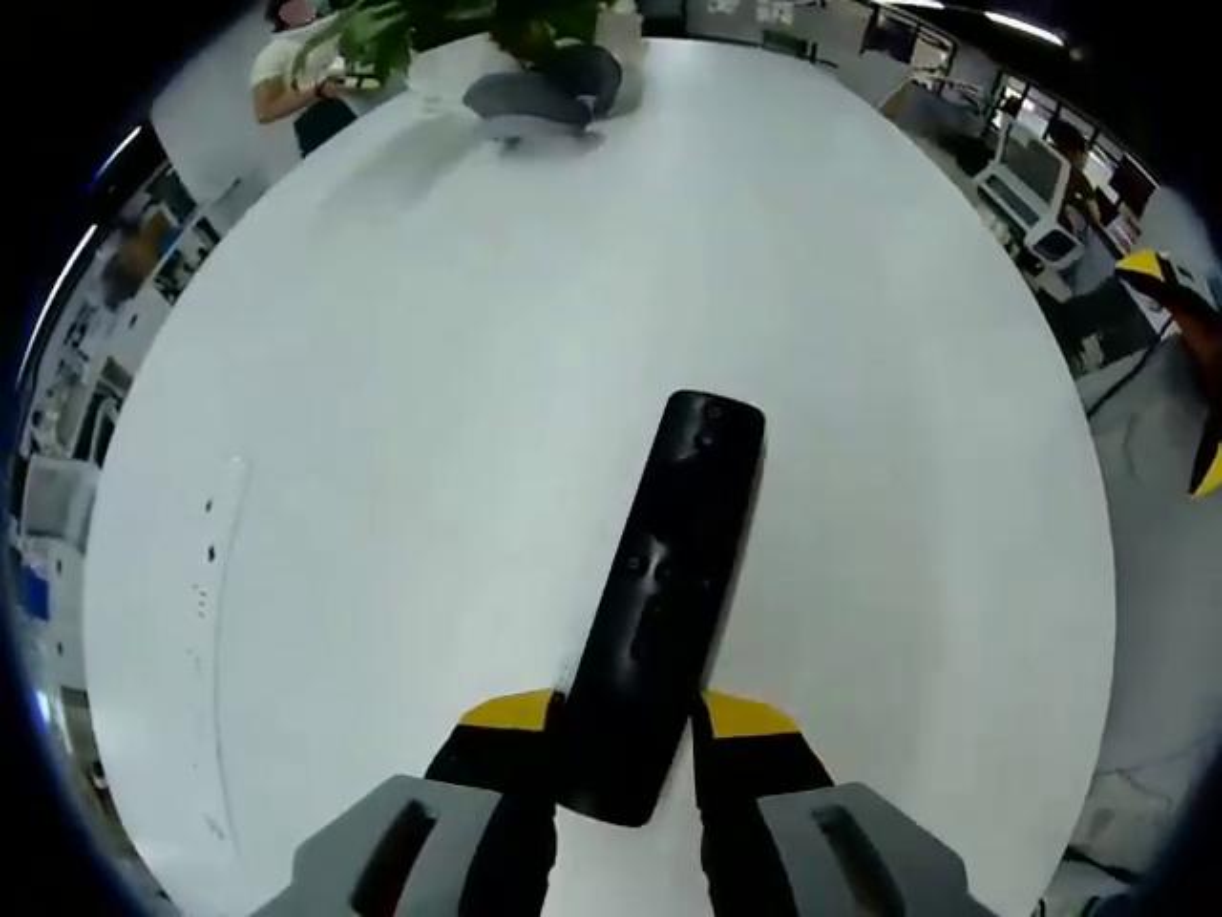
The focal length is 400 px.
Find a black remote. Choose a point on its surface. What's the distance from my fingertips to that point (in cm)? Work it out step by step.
Where the fingertips would meet: pixel (623, 646), depth ≈ 12.4 cm
Black remote: pixel (634, 692), depth ≈ 10.4 cm
Forward = object depth - fingertip depth = 10.4 - 12.4 = -2.0 cm
Right of the fingertips ≈ 0.3 cm
Down from the fingertips ≈ 0.7 cm
Total distance = √(forward² + right² + down²) = √((-2.0)² + 0.3² + 0.7²) = 2.1 cm
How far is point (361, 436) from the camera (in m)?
0.16
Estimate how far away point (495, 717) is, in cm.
8.4
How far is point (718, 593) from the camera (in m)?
0.12
